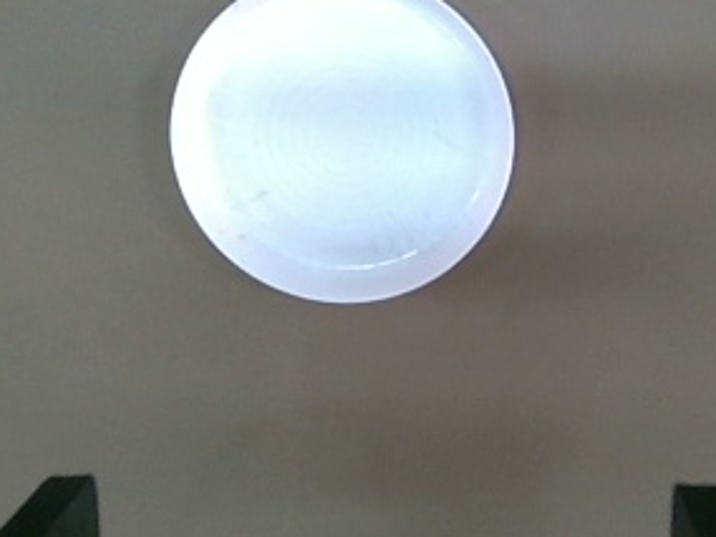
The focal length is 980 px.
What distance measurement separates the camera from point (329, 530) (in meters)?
0.62

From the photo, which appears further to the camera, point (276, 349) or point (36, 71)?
point (276, 349)

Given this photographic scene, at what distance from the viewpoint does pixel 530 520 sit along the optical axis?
2.000 feet

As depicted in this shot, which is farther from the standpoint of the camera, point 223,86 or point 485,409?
point 485,409

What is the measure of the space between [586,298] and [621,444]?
9.6 cm

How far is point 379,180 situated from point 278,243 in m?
0.07

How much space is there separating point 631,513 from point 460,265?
190mm

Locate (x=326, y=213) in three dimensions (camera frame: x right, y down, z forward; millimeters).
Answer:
(-17, -32, 557)

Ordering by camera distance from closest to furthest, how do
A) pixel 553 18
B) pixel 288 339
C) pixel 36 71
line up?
pixel 553 18 → pixel 36 71 → pixel 288 339

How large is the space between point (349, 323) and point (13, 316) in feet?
0.64

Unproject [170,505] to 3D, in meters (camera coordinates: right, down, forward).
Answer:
(-0.112, 0.142, 0.628)

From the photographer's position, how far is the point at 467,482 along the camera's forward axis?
605mm

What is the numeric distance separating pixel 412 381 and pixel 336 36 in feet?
0.68

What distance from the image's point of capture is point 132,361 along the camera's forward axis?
0.60m

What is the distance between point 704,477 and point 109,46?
42.9 cm

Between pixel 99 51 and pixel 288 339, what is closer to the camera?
pixel 99 51

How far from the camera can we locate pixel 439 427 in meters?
0.60

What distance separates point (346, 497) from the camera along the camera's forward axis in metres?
0.62

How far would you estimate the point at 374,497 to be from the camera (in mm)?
614

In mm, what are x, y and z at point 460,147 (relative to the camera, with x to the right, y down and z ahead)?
(57, -68, 537)

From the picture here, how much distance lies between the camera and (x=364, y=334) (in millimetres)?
581

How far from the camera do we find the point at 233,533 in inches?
24.80

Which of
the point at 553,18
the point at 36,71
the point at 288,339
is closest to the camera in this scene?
the point at 553,18
